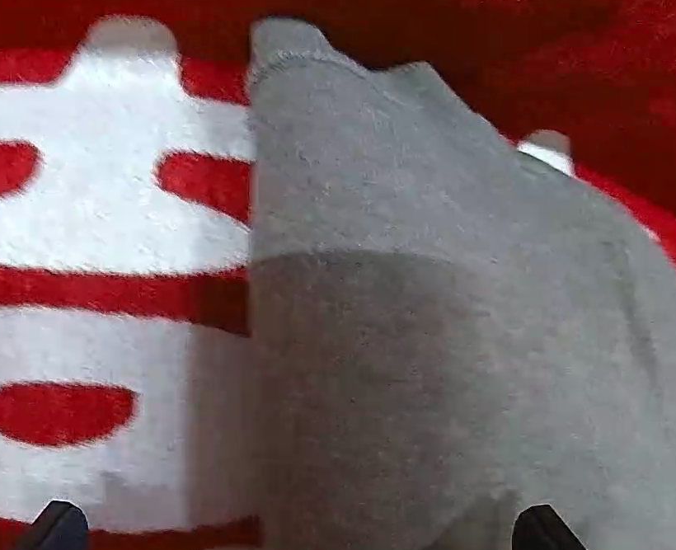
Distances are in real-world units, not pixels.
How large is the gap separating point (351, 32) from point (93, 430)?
151 millimetres

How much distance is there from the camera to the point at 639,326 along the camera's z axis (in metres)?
0.19

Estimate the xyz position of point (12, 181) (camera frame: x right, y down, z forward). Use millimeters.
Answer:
(-108, -36, 147)

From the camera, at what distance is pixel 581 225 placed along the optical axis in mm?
194

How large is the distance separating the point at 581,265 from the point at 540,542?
0.385 feet

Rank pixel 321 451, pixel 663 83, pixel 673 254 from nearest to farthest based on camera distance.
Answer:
pixel 321 451
pixel 663 83
pixel 673 254

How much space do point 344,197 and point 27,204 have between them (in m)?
0.10

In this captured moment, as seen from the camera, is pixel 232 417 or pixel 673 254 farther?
pixel 673 254

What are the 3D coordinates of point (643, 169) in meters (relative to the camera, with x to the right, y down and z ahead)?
(0.168, -0.064, 0.243)

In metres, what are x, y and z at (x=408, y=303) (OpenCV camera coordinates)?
(0.018, 0.007, 0.132)

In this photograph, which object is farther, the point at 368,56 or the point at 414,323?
the point at 368,56

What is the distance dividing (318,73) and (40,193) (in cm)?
9.8

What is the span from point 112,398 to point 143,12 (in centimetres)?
12.5

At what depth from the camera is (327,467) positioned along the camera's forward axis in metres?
0.12

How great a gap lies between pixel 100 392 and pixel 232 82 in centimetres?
12.3

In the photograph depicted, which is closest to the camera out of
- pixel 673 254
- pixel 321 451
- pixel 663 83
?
pixel 321 451

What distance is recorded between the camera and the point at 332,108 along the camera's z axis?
14.9 cm

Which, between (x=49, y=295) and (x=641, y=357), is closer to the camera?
(x=49, y=295)

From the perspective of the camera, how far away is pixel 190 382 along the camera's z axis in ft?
0.49

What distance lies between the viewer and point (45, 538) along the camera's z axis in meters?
0.08

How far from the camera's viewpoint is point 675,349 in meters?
0.20

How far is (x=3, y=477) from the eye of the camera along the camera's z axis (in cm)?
11.7

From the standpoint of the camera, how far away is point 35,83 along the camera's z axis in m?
0.16
